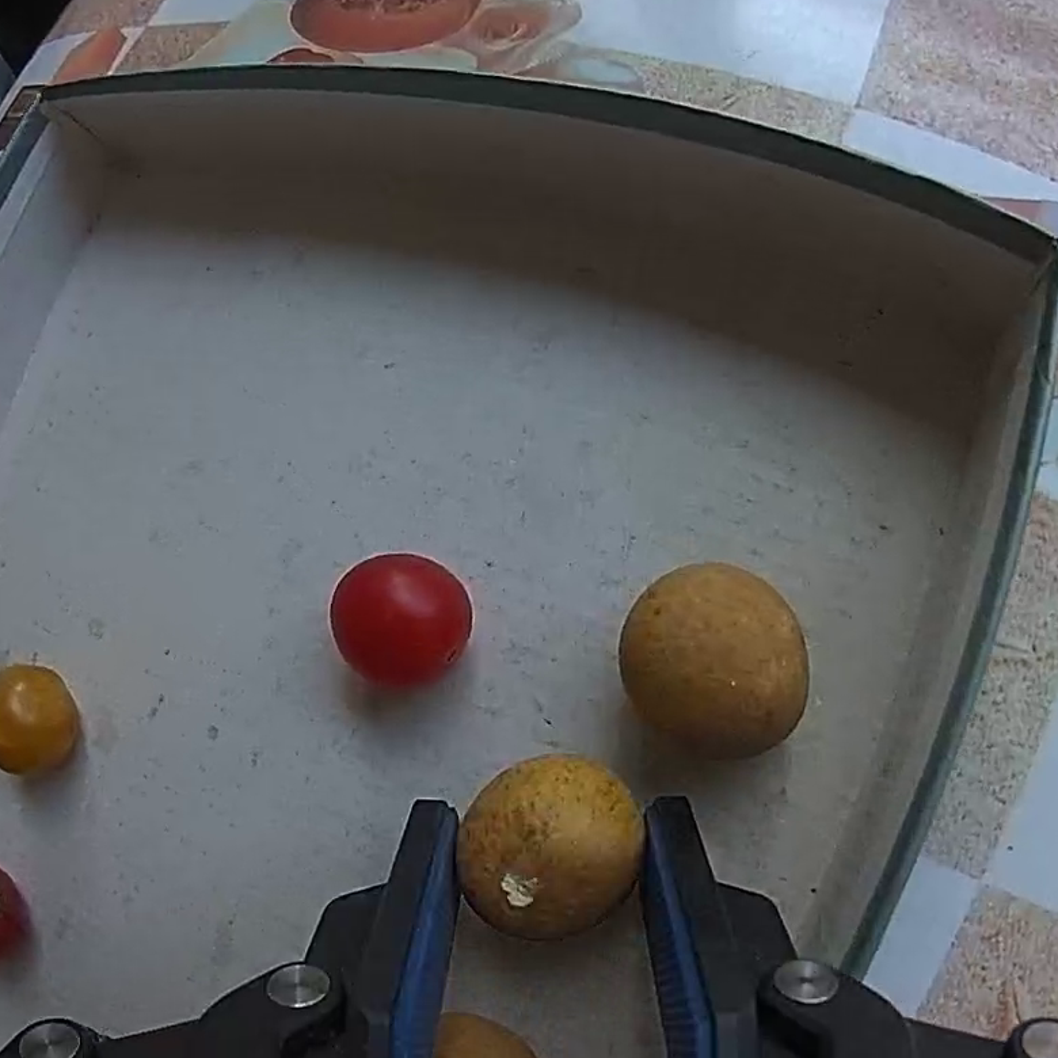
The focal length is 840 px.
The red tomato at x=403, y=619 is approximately 21 mm in width.
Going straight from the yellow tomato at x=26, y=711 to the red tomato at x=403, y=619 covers 83 mm.
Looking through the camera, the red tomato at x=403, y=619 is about 120 mm away.
